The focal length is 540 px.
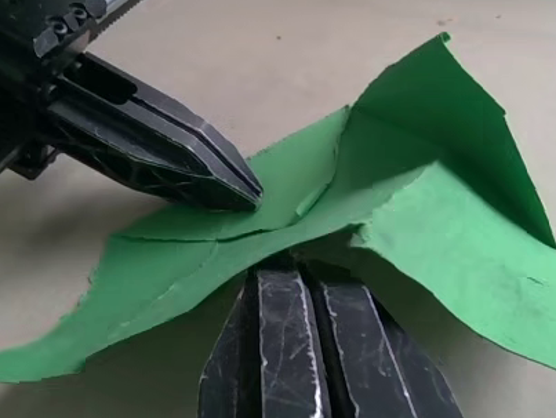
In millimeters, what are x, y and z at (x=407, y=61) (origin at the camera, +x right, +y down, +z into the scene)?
(32, -36, 134)

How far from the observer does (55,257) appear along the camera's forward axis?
7.17 inches

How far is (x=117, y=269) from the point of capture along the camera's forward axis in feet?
0.554

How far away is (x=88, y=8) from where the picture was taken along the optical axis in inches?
6.27

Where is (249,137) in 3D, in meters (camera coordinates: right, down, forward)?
(-0.011, -0.028, 0.208)

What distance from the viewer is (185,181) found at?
0.163m

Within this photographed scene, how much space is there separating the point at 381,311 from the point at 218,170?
9.7 cm

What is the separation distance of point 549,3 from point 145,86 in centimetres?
19.2

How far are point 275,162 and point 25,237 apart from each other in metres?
0.094

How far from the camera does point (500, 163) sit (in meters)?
0.131

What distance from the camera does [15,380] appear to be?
140 millimetres

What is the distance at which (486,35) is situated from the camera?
23.6cm

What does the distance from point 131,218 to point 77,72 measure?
54 mm

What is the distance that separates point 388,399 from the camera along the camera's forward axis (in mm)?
61

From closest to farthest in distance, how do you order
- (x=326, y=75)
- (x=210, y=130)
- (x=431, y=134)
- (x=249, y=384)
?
(x=249, y=384) → (x=431, y=134) → (x=210, y=130) → (x=326, y=75)

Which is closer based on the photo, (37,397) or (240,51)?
(37,397)

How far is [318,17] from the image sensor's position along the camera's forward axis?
0.894ft

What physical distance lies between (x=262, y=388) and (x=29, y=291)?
138mm

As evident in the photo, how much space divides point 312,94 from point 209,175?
0.080 meters

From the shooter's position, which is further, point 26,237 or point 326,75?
point 326,75

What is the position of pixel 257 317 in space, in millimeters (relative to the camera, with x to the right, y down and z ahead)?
(-3, 14, 71)

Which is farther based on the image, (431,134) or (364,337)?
(431,134)

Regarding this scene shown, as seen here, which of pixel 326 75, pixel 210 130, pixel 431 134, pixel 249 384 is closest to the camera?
pixel 249 384
